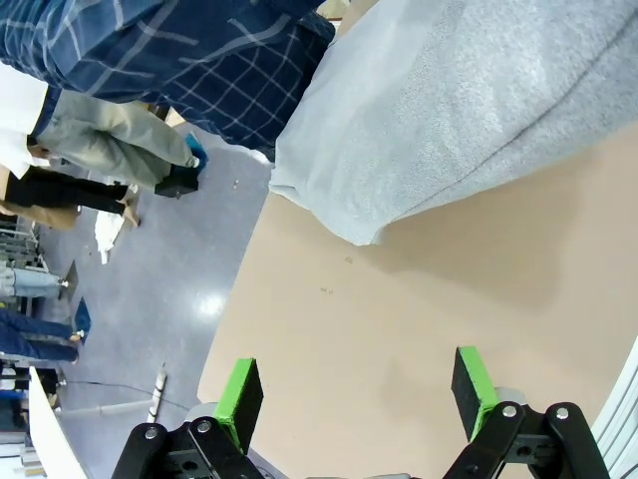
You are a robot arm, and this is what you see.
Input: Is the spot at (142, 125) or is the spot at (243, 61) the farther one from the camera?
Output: The spot at (142, 125)
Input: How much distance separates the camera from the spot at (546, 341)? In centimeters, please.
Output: 35.4 cm
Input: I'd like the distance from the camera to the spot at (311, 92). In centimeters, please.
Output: 56.0 cm
